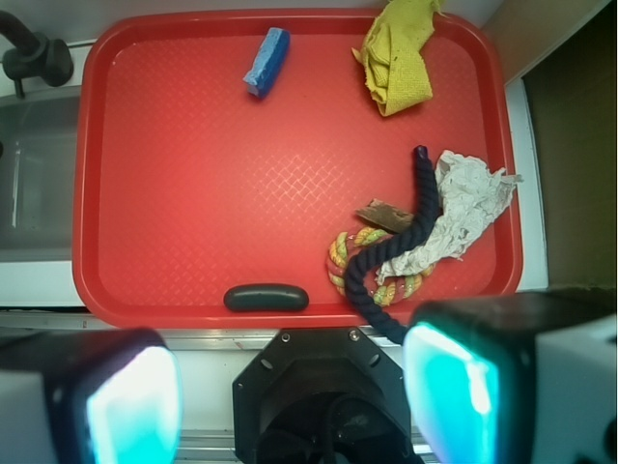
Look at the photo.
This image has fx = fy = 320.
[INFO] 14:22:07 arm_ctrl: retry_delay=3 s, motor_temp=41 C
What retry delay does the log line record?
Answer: The log line records a retry delay of 3 s.
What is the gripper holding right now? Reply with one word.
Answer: Nothing
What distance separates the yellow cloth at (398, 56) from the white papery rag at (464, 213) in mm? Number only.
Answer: 149
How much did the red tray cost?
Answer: Can't tell from a photo
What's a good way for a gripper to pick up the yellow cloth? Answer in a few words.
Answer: Pinch a raised fold and lift
